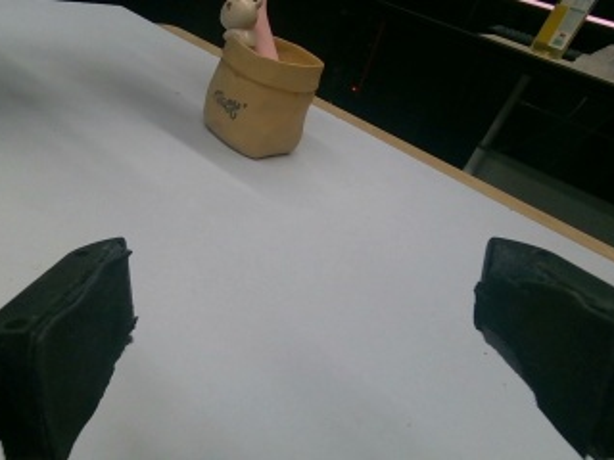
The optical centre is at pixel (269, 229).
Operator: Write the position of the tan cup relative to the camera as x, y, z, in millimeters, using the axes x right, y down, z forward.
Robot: (-7, -96, 297)
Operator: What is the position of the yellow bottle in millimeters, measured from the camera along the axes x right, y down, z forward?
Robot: (746, -521, 1045)
